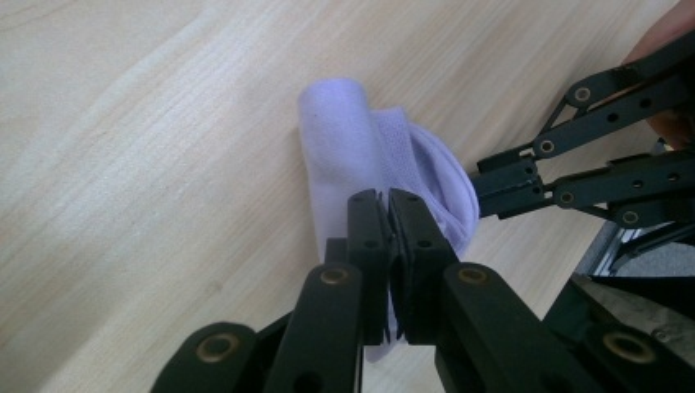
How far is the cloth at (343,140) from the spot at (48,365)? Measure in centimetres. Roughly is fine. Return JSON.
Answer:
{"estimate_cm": 13}
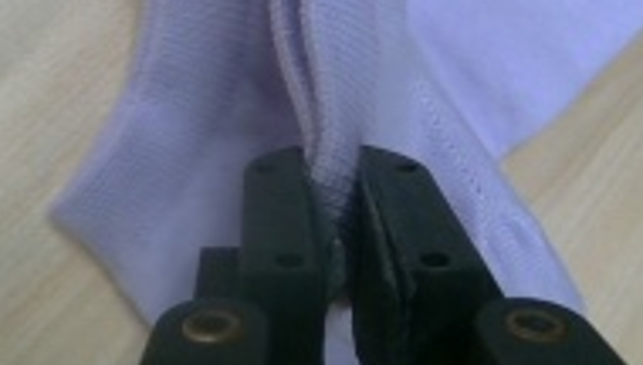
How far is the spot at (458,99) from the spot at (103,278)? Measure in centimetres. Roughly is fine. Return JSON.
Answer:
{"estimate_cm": 9}
